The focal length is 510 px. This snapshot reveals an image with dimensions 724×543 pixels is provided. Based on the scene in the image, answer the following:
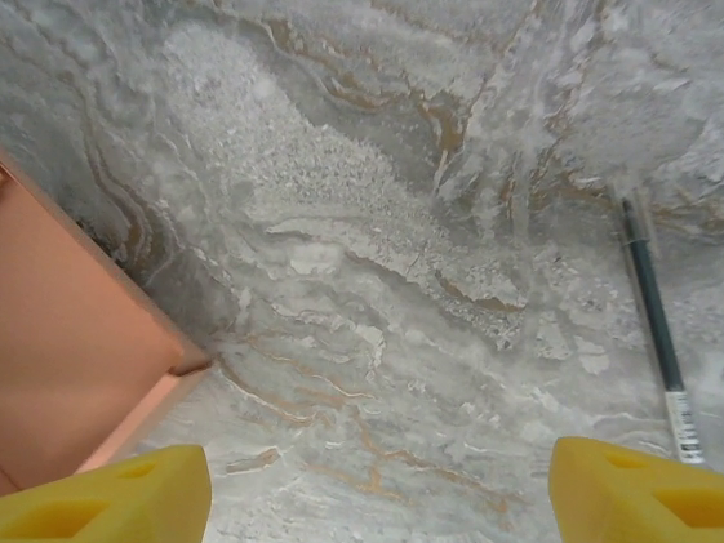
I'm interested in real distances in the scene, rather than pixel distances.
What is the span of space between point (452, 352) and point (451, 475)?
0.05 metres

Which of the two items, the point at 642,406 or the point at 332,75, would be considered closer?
the point at 642,406

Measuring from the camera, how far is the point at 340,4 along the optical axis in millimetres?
256

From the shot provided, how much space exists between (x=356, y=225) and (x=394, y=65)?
82 millimetres

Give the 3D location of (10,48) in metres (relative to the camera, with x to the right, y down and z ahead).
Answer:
(-0.197, -0.125, 0.285)

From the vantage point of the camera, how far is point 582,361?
0.20m

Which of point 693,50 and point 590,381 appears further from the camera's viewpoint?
point 693,50

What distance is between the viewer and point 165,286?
240mm

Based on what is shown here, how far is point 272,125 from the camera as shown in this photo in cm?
24.8

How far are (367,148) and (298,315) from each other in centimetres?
8.4

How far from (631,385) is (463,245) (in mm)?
88

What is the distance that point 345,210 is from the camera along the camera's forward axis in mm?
233

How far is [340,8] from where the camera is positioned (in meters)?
0.26

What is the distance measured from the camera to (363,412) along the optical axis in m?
0.21

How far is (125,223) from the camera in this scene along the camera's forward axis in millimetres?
250

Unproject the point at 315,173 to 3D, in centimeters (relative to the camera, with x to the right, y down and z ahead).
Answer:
(-2.2, -4.6, 23.9)

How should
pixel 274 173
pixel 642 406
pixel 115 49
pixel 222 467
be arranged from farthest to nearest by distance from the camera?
pixel 115 49, pixel 274 173, pixel 222 467, pixel 642 406

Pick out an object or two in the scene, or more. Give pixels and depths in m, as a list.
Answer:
- dark pen (656, 332): 0.197 m
